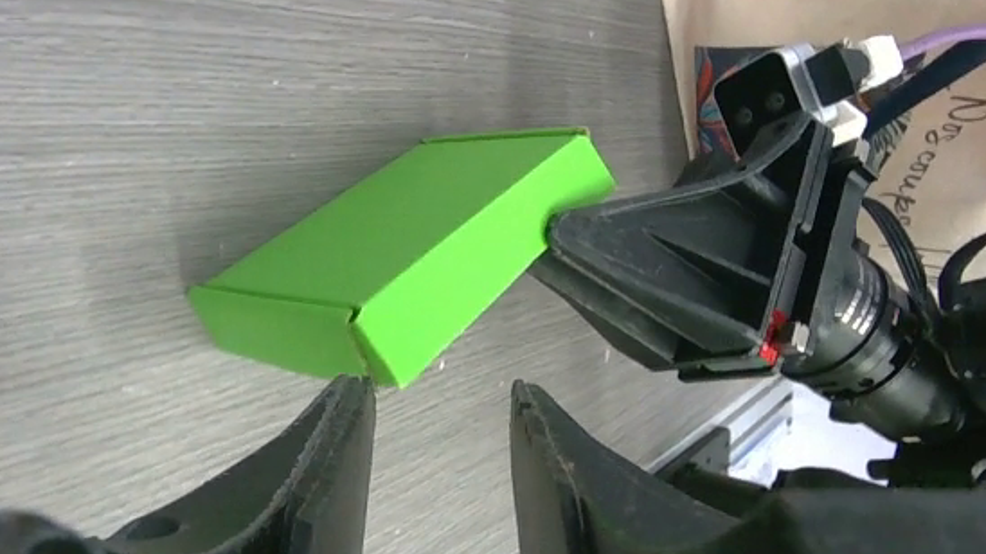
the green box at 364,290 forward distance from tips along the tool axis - 0.043 meters
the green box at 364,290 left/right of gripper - left
